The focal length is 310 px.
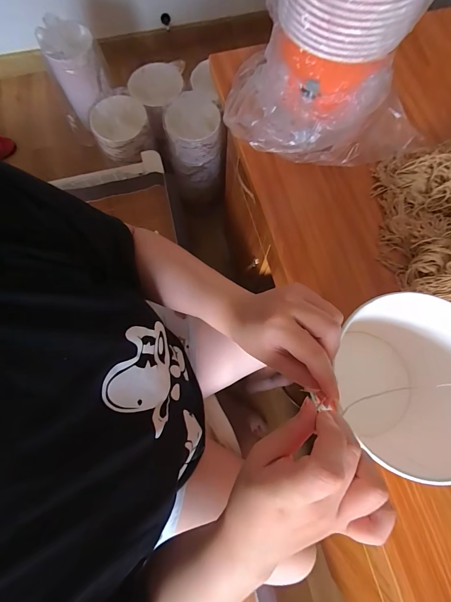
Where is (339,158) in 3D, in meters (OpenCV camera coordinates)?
(0.174, -0.218, 0.468)

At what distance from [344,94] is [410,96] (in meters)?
0.208

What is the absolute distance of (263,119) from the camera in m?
0.465

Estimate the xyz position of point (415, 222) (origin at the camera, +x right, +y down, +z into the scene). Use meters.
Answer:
(0.276, -0.114, 0.443)

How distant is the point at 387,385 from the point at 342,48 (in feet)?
1.373

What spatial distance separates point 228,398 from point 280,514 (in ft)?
2.645

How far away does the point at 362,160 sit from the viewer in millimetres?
489

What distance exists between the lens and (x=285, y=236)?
1.490 ft

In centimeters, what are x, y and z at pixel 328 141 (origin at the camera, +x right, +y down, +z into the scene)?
(15.3, -23.8, 45.7)

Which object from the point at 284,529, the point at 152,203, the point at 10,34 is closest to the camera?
the point at 284,529

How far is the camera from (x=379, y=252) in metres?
0.452

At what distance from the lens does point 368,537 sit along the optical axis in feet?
0.663

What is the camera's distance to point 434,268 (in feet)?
1.363

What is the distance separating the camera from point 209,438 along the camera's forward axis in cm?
63.6

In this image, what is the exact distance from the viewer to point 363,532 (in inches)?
8.04

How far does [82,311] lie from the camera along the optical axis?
0.855 ft

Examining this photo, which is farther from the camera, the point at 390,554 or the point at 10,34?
the point at 10,34

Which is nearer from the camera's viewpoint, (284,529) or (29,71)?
(284,529)

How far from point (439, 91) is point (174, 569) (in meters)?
0.786

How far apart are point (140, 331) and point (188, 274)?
0.092 m

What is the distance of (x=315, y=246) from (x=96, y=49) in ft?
3.203

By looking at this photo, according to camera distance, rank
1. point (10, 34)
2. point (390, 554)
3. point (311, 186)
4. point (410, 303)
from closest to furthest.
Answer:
point (410, 303) < point (390, 554) < point (311, 186) < point (10, 34)

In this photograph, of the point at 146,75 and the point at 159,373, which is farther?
the point at 146,75
